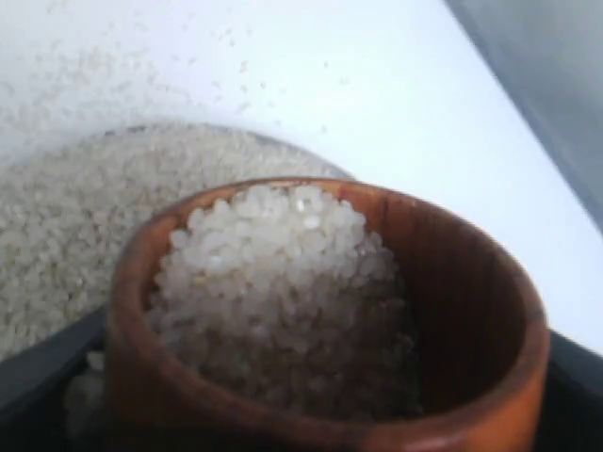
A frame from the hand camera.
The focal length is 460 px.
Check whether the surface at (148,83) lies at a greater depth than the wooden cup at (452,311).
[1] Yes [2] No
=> 1
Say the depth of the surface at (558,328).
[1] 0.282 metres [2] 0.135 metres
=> 1
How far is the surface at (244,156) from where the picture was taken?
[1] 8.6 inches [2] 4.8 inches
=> 1
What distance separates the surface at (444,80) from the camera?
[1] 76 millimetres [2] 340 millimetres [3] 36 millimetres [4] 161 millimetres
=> 2
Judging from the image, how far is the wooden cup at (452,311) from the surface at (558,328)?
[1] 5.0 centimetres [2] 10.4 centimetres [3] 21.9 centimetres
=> 3
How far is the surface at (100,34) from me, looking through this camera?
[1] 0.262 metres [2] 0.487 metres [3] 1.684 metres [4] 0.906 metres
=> 1
